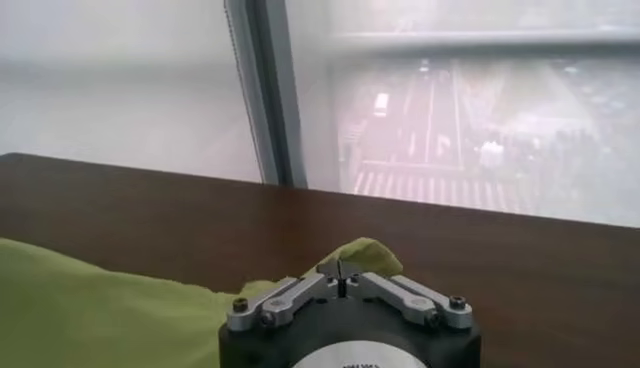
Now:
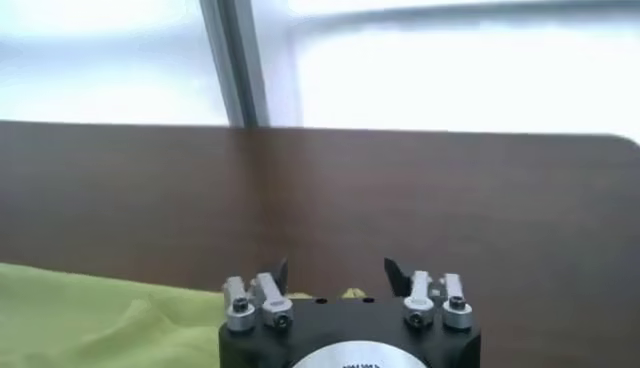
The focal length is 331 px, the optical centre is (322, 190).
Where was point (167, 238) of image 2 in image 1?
out of view
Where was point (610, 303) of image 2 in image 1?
out of view
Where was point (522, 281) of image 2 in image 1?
out of view
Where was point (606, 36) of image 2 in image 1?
out of view
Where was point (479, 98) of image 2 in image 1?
[562, 158]
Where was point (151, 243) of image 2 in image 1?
out of view
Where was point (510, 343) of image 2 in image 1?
out of view
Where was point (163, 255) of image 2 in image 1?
out of view
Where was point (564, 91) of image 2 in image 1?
out of view
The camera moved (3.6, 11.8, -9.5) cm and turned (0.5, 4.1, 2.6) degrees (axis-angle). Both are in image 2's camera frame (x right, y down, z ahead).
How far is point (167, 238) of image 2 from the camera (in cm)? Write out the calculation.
In image 1: out of view, so can't triangulate
Estimated depth ≈ 35.6 cm
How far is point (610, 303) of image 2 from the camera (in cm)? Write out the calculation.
In image 1: out of view, so can't triangulate
Estimated depth ≈ 25.4 cm
